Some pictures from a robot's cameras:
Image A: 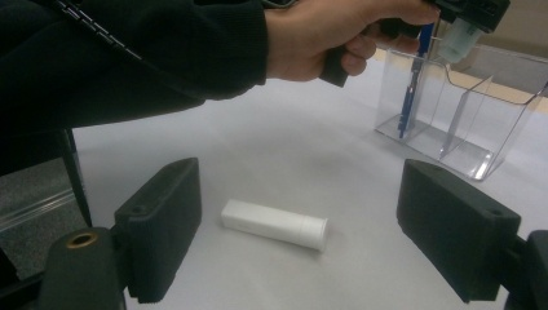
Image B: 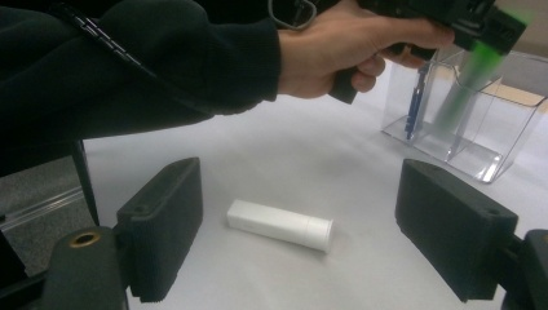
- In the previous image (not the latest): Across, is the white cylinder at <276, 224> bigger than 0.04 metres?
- no
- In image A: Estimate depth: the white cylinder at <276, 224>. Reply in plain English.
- The camera is 0.225 metres from the white cylinder at <276, 224>.
